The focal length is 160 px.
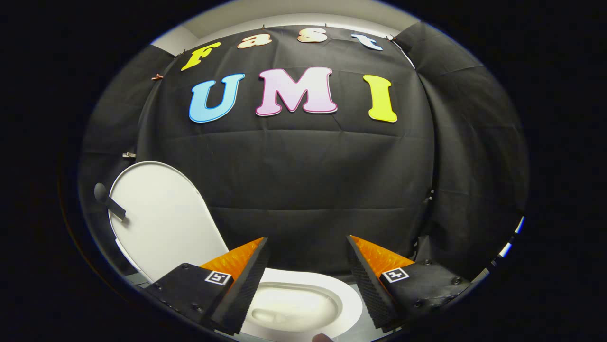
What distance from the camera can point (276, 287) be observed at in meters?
0.377

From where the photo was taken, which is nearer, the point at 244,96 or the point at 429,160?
the point at 244,96

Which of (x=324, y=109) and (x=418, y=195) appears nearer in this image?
(x=324, y=109)

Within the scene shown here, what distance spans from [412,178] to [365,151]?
0.320 meters

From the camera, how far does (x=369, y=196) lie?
26.67 inches

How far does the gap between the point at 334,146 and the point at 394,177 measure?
1.143ft

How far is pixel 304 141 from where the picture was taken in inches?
25.30

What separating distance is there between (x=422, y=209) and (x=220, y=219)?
1.095m

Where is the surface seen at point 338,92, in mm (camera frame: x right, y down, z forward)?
(147, -457, 620)

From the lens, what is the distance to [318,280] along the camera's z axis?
15.46 inches

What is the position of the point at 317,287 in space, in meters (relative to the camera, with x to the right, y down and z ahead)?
(0.033, 0.385, 0.361)

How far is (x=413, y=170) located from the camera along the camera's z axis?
67.2 cm

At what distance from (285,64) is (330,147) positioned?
0.561 metres

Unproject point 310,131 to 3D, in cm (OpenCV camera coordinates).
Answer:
(1.6, -22.3, 63.9)

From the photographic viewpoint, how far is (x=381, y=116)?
25.22 inches

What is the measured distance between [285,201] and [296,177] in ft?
0.421

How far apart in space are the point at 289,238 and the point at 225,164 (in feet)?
1.618

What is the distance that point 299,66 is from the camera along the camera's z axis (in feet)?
1.960

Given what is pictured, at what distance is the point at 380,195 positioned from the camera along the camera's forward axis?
0.679 meters

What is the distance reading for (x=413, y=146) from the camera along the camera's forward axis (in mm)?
658
